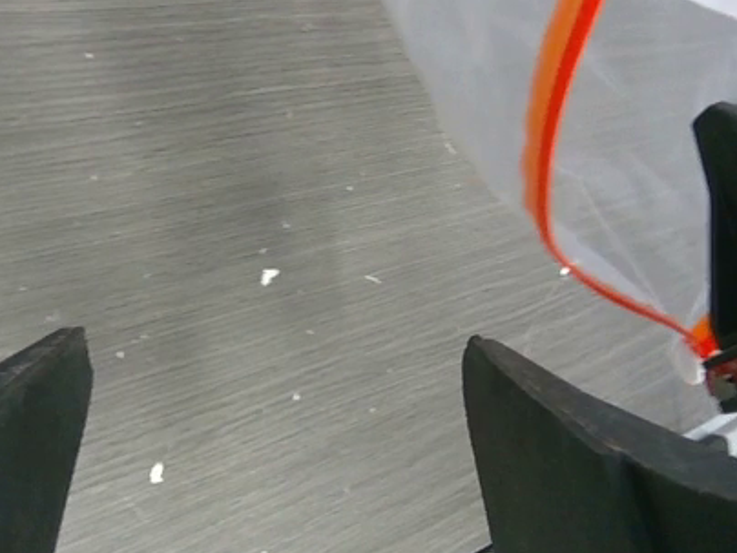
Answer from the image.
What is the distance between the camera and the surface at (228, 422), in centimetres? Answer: about 34.0 centimetres
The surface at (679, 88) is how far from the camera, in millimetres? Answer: about 576 millimetres
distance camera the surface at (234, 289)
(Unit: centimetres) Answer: about 34.1 centimetres
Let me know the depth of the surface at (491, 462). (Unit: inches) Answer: about 5.2 inches
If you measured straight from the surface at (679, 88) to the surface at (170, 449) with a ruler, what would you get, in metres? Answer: about 0.473 metres
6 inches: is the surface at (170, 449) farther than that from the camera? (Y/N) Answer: Y
